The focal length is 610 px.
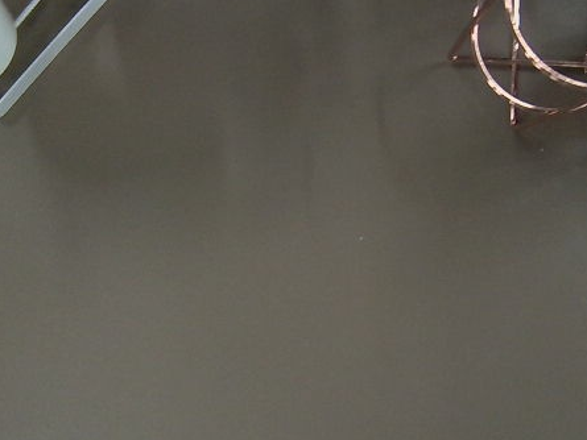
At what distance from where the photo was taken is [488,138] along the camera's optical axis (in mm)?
390

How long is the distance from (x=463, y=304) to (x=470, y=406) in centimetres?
6.5

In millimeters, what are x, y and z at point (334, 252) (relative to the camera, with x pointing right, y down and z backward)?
(26, 21, -391)

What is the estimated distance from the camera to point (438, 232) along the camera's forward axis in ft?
1.28

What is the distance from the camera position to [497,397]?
38.9 centimetres

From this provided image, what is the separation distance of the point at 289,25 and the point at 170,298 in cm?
19.0

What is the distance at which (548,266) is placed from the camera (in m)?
0.39

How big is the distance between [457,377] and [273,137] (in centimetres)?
19.3

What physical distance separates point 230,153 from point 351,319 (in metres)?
0.13

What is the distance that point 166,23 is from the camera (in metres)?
0.39

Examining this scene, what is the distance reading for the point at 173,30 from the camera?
39.3cm

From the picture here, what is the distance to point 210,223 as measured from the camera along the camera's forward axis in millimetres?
392

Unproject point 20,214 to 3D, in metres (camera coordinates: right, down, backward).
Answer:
(-0.173, -0.004, -0.394)

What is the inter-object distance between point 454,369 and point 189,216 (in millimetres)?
195

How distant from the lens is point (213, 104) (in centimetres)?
39.3

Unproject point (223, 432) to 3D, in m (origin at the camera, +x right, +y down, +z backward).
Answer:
(-0.044, 0.135, -0.392)

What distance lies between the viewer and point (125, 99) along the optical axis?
393 mm

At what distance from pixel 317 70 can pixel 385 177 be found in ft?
0.27
